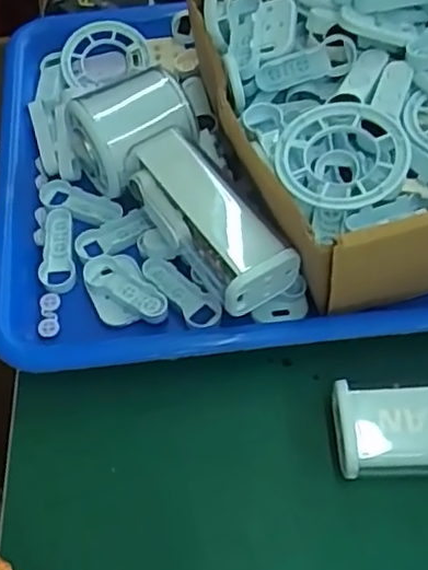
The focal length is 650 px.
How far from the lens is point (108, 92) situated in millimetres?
339

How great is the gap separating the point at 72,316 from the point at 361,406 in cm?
15.0

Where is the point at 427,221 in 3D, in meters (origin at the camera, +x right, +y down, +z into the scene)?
(0.085, -0.026, 0.267)

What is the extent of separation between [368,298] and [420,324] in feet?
0.083

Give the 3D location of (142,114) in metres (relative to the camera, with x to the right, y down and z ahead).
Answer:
(-0.038, -0.092, 0.344)

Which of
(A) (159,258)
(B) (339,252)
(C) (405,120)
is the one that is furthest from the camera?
(A) (159,258)

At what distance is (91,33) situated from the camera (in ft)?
1.327

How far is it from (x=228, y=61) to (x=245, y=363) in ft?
0.497

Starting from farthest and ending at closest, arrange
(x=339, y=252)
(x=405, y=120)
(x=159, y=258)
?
(x=159, y=258)
(x=405, y=120)
(x=339, y=252)

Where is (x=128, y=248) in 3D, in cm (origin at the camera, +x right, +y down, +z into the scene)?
(-4.7, -2.0, 35.1)

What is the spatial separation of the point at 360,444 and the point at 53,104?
260mm

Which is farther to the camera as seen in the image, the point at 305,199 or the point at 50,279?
the point at 50,279

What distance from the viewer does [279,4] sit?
0.342 m

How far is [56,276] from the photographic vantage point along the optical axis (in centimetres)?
34.4

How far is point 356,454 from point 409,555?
46 millimetres

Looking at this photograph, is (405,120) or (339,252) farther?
(405,120)

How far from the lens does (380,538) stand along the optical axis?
0.286m

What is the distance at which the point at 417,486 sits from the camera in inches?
11.69

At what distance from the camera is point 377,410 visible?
0.287 metres

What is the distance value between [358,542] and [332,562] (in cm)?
1.4

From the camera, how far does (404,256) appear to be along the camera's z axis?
0.285 meters

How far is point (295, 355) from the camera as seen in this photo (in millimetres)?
324

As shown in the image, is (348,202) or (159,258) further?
(159,258)
